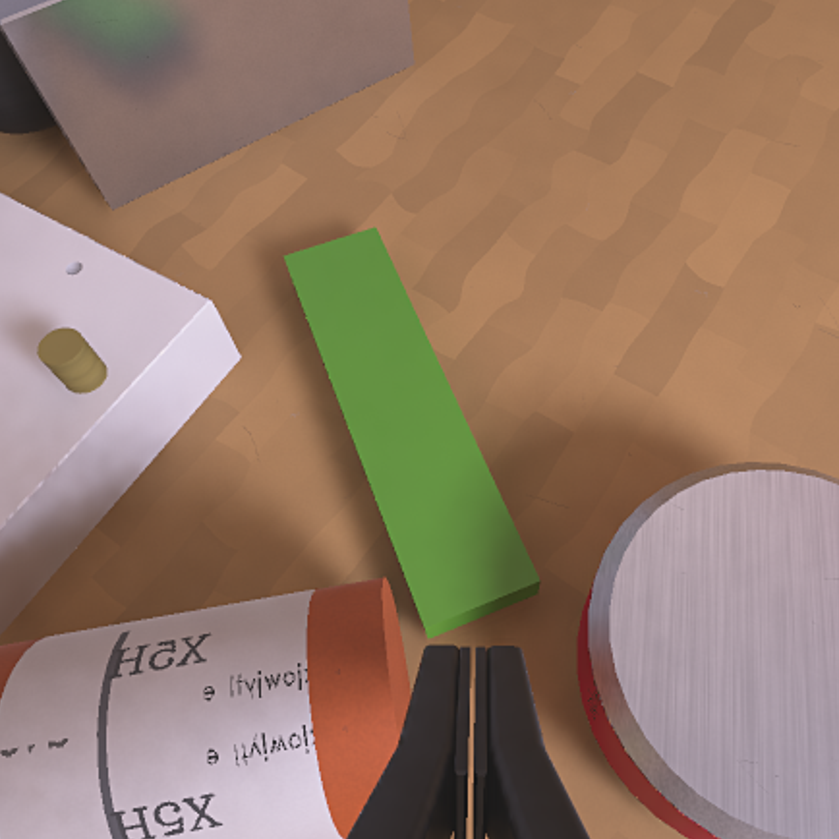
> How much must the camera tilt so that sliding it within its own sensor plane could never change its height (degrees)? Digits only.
30
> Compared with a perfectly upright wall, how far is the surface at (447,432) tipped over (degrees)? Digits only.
90
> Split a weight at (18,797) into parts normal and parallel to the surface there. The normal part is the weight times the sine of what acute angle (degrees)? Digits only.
69
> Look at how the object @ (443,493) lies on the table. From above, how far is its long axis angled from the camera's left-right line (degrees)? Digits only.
70
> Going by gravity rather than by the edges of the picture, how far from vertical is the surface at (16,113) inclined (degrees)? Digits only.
16
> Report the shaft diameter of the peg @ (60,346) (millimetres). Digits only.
11
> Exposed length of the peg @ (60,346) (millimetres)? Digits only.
14
